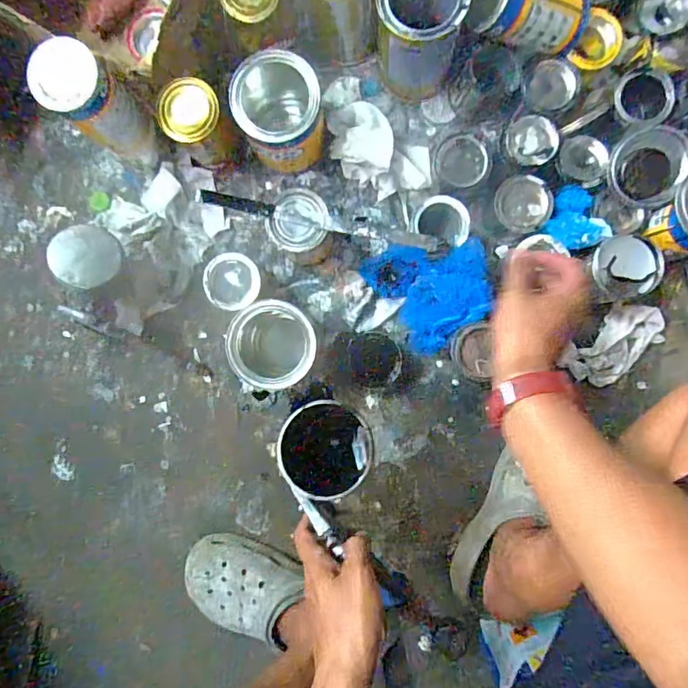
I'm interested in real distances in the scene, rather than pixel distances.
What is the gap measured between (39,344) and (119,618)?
16.61 inches

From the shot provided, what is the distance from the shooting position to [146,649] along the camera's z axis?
711 mm

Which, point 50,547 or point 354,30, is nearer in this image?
point 354,30

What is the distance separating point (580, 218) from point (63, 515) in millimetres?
829

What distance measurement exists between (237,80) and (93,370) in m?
0.450

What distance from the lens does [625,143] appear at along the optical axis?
58.9cm

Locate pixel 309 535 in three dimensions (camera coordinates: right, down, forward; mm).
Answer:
(-34, 189, 479)

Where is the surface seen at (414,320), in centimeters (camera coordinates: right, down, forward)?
(9.6, -3.3, 66.1)

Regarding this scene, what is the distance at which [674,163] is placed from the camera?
58.5cm

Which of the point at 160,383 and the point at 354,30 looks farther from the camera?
the point at 160,383

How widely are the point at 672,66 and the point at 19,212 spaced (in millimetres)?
896

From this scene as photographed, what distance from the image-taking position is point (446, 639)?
1.939 ft

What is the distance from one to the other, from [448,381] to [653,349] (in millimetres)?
289

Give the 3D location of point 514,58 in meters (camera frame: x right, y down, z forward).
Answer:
(0.206, -0.345, 0.587)

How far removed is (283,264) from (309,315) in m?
0.083

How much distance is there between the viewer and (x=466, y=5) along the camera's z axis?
21.56 inches

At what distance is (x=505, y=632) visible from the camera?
608 millimetres

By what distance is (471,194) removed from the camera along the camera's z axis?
2.264 ft

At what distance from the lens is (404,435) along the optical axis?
704 millimetres

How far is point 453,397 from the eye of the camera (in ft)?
2.295
